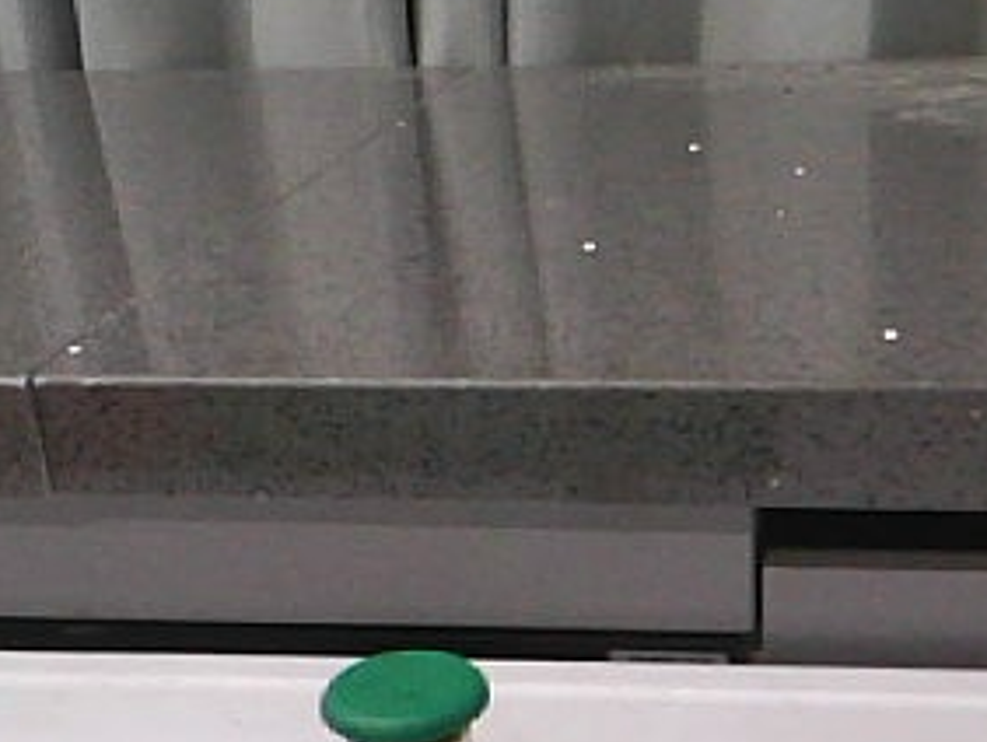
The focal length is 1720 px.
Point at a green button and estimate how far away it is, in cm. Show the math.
Position in the image: (404, 701)
Endpoints: (323, 701), (488, 701)
Size in pixels = 488 - 323 = 165 px
True size ≈ 3.7 cm
Distance from the camera = focal length · true size / size in pixels = 1720 · 3.7 / 165 = 38.6 cm
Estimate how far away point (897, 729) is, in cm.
51.8
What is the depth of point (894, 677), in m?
0.55
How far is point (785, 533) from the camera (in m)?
0.56
